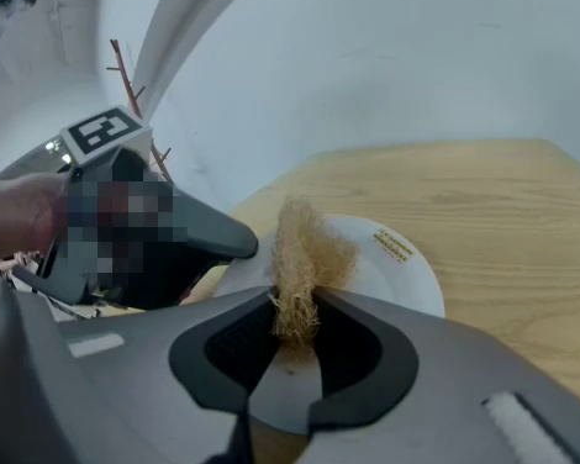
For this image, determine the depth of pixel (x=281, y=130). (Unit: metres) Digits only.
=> 0.531
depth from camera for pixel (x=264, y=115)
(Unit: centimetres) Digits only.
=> 53.2
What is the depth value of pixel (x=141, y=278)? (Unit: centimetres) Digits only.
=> 11.3
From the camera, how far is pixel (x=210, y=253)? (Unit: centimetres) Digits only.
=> 13.2
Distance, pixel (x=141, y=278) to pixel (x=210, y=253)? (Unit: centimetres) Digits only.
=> 5.3
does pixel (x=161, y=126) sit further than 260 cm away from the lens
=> No
